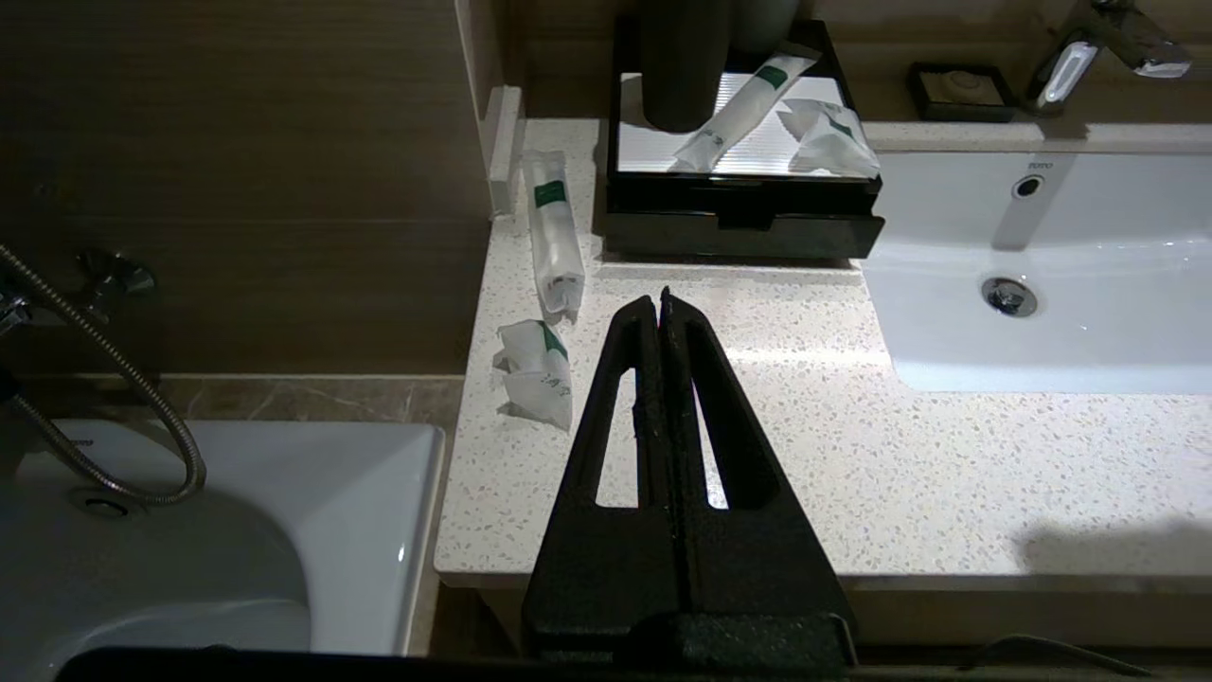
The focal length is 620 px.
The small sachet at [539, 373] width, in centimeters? 4.5
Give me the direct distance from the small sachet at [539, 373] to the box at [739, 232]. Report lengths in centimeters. 19.6
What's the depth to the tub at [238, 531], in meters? 0.709
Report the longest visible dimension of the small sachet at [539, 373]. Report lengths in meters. 0.068
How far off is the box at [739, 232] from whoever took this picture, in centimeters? 47.7
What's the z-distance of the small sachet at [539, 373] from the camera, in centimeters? 40.2
